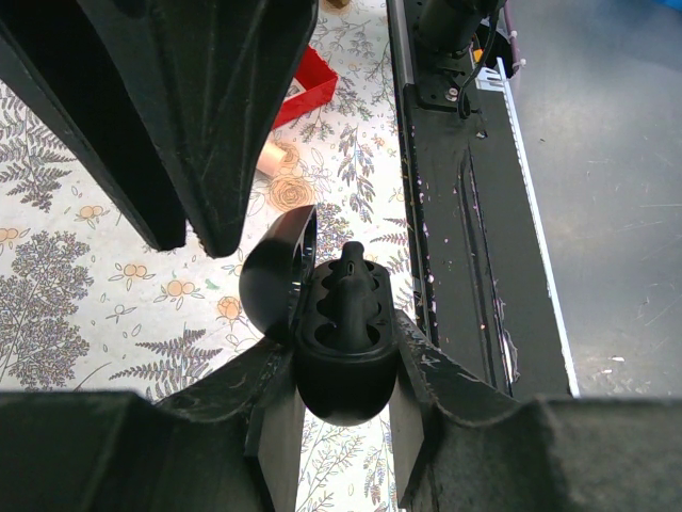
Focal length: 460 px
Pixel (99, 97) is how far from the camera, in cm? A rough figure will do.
About 12 cm
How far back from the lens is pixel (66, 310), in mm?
About 336 mm
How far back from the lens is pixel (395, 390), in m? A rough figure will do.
About 0.11 m
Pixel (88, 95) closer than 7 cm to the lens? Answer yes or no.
No
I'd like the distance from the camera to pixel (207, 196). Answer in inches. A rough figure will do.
About 5 in
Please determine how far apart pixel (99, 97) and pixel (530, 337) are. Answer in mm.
About 384 mm
